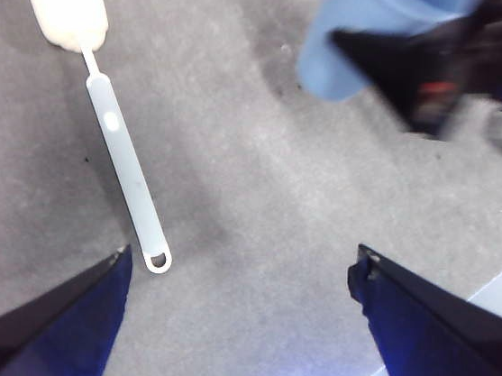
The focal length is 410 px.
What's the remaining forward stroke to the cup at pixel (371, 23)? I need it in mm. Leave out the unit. 166
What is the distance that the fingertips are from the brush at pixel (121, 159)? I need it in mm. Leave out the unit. 223
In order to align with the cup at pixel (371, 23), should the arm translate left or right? right
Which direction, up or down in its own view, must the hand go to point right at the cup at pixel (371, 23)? up
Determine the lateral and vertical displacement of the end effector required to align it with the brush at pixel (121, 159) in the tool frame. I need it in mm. left 98; down 30
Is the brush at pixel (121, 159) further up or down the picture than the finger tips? up
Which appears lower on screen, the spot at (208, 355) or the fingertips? the spot at (208, 355)
